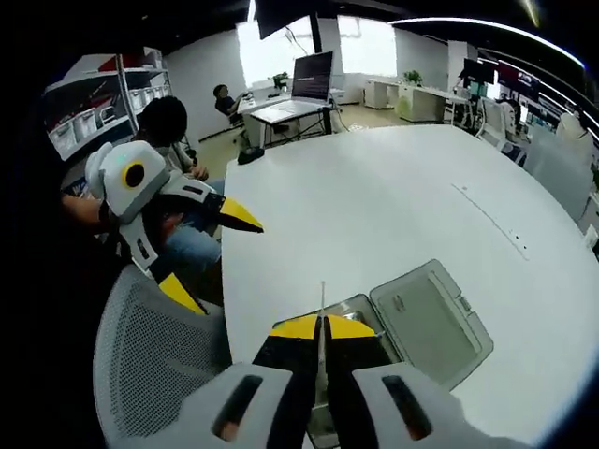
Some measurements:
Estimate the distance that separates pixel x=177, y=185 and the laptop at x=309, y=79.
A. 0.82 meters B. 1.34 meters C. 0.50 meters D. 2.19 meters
A. 0.82 meters
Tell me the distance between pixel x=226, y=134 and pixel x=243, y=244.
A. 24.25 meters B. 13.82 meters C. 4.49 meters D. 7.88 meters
C. 4.49 meters
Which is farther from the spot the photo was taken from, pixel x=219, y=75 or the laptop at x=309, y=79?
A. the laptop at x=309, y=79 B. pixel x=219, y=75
B. pixel x=219, y=75
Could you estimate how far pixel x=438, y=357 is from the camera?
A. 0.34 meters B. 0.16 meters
B. 0.16 meters
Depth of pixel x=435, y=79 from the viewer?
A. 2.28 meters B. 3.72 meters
B. 3.72 meters
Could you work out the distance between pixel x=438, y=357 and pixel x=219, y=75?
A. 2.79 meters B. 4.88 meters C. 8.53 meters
B. 4.88 meters
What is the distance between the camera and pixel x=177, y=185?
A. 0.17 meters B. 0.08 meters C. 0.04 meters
A. 0.17 meters
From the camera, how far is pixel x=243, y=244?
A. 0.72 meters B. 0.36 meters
B. 0.36 meters
